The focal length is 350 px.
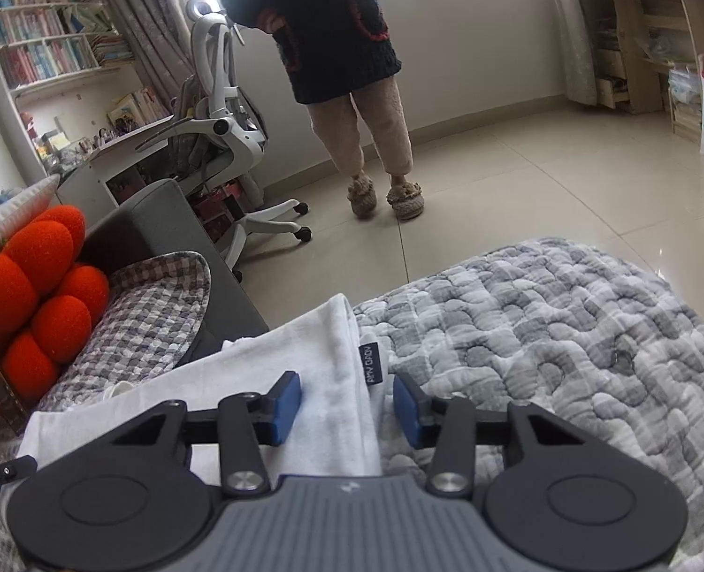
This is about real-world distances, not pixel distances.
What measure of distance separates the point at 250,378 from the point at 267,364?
0.012m

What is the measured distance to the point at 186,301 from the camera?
0.543 meters

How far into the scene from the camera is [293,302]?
1.088 metres

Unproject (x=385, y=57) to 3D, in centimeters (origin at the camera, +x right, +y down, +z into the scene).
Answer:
(10.0, -68.0, 87.3)

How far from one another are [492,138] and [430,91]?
0.451 metres

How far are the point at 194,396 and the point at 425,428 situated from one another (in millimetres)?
141

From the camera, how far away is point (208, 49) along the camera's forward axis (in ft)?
3.029

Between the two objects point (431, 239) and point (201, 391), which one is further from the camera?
point (431, 239)

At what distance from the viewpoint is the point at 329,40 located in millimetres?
813

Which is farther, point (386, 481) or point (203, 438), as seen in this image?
point (203, 438)

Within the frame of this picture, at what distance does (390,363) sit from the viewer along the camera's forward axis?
183 mm

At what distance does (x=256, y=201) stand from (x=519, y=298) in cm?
184.5

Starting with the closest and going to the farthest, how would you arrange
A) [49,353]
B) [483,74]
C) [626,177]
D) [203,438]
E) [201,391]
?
[203,438], [201,391], [49,353], [626,177], [483,74]

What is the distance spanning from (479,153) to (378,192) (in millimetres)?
520

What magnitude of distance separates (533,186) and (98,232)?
1.278 meters

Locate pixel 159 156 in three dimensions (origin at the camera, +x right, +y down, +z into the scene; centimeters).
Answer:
(-101.6, -69.7, 156.0)

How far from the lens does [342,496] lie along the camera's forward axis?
0.054 meters

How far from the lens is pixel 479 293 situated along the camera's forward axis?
0.677 ft

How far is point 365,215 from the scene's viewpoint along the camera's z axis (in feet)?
4.472

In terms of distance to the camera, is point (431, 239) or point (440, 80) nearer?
point (431, 239)

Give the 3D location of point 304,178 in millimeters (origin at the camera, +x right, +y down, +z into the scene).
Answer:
(-280, -646, 2004)

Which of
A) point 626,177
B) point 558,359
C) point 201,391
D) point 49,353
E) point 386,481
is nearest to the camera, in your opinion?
point 386,481

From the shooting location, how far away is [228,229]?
57.41 inches
